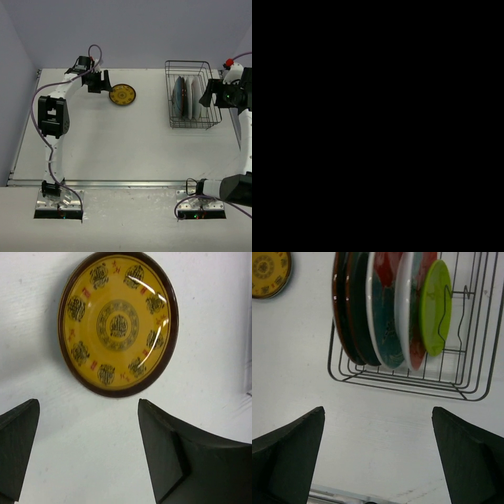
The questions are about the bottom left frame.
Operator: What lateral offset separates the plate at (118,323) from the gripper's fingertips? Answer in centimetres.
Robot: Right 3.0 centimetres.
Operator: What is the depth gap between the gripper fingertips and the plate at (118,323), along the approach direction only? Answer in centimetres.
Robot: 10.7 centimetres.
